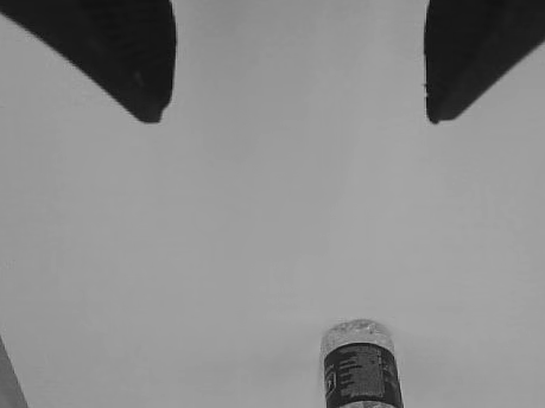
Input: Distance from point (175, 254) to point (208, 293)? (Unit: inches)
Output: 1.8 in
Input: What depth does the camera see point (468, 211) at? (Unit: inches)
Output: 16.1 in
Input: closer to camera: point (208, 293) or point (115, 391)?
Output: point (208, 293)
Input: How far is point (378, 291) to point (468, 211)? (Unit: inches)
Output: 3.9 in
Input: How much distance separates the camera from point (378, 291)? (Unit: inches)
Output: 18.1 in
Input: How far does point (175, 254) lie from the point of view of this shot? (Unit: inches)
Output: 17.6 in
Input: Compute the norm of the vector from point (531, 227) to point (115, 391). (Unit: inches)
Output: 15.5 in
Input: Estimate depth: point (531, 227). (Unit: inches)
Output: 16.3 in
